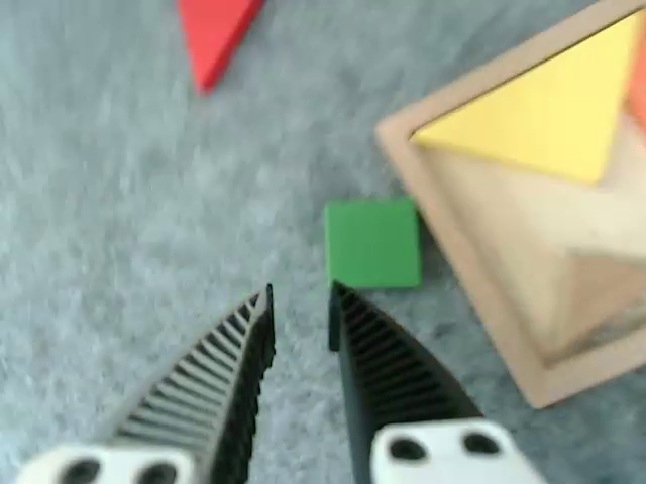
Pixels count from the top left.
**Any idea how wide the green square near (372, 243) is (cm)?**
Approx. 3.5 centimeters

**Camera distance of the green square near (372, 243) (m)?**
Approx. 0.169 meters

